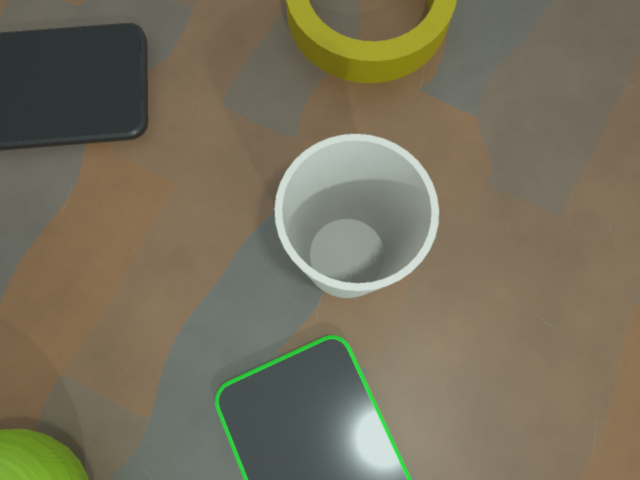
does the cup located at 356,214 exceed 0.1 m in distance from the camera
=> yes
Distance from camera: which is greater, point 410,181 or point 484,110?
=> point 484,110
Camera-to-point 131,324 range in m?
=> 0.304
Quick one: depth of point 113,36 in m?
=> 0.339
need distance the cup located at 356,214 to point 431,454
Report lengths in m.
=> 0.130
What's the distance from my viewpoint to point 431,454 in m?
=> 0.288
What's the distance to point 277,463 from the camera position in m?
=> 0.279
